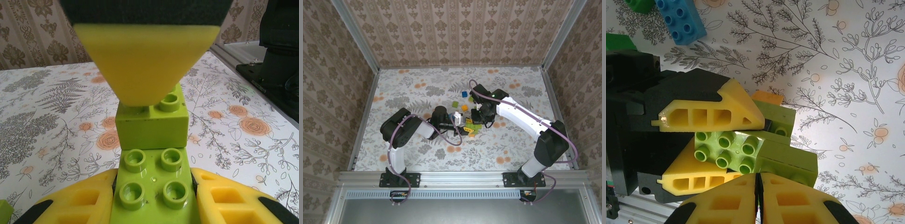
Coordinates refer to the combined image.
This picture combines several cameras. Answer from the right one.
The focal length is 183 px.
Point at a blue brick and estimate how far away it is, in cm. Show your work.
Pixel: (681, 19)
Endpoints: (666, 24), (696, 10)
Apparent span = √((696 − 666)² + (24 − 10)²) = 33 px
True span ≈ 3.6 cm
Depth = focal length × true span ÷ apparent span = 183 × 3.6 ÷ 33 = 20.0 cm
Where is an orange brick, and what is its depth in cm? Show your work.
Pixel: (767, 97)
Endpoints: (753, 94), (782, 100)
Apparent span = √((782 − 753)² + (100 − 94)²) = 30 px
True span ≈ 3.2 cm
Depth = focal length × true span ÷ apparent span = 183 × 3.2 ÷ 30 = 19.5 cm
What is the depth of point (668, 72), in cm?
13.8
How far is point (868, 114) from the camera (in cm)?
19.4
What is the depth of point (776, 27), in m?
0.187
